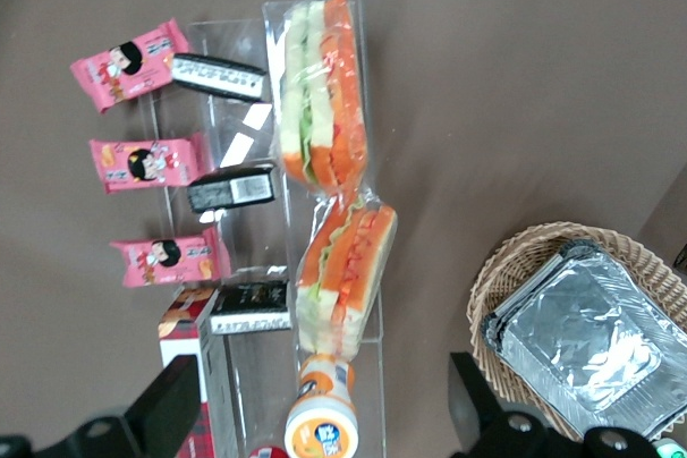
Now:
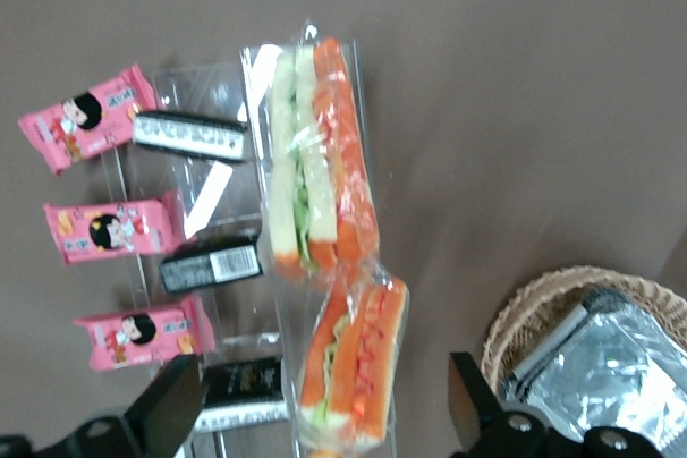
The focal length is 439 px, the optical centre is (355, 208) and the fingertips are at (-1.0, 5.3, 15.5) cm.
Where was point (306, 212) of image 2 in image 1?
[309, 126]
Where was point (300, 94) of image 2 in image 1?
[311, 38]
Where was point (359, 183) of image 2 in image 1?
[355, 109]
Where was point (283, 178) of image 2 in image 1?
[293, 100]
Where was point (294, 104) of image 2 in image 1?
[305, 46]
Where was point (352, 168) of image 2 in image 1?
[349, 96]
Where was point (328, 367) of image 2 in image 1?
[322, 262]
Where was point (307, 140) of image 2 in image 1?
[314, 71]
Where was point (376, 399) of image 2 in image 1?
[360, 284]
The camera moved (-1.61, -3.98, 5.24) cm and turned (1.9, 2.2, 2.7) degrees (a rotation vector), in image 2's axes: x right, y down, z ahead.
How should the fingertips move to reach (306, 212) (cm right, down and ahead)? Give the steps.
Match in image 1: (309, 126)
Lens distortion: small
Without the rotation = (309, 126) rotated by (-1.9, -2.2, -2.7) degrees = (289, 143)
Shift in y = 143 − 212 = -69 px
Pixels from centre = 143 − 208 = -65 px
Depth = (focal length × move down − pixels from centre × move ahead) / shift = (439 × (-3.98) − (-65) × 5.24) / (-69) = (-1747.22 − (-340.6)) / (-69) = -1406.62 / (-69) = 20.4 cm
Right of the camera = (x − centre x) × depth / focal length = (306 − 355) × 20.4 / 439 = -2.3 cm
Down from the camera = (y − centre y) × depth / focal length = (212 − 208) × 20.4 / 439 = 0.2 cm
Offset = (right, down, depth) − fingertips = (-2.3, 0.2, 20.4) − (-1.0, 5.3, 15.5) = (-1.3, -5.1, 4.9) cm
Is that point where the fingertips would close? no
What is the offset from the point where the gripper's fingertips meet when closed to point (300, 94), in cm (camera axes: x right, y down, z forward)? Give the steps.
Match in image 1: (311, 38)
Lens distortion: small
Without the rotation = (311, 38) rotated by (-1.9, -2.2, -2.7) degrees = (287, 56)
Shift in y = 56 − 94 = -38 px
Pixels from centre = 56 − 208 = -152 px
Depth = (focal length × move down − pixels from centre × move ahead) / shift = (439 × (-3.98) − (-152) × 5.24) / (-38) = (-1747.22 − (-796.48)) / (-38) = -950.74 / (-38) = 25.0 cm
Right of the camera = (x − centre x) × depth / focal length = (300 − 355) × 25.0 / 439 = -3.1 cm
Down from the camera = (y − centre y) × depth / focal length = (94 − 208) × 25.0 / 439 = -6.5 cm
Offset = (right, down, depth) − fingertips = (-3.1, -6.5, 25.0) − (-1.0, 5.3, 15.5) = (-2.1, -11.8, 9.5) cm
Is that point where the fingertips would close? no
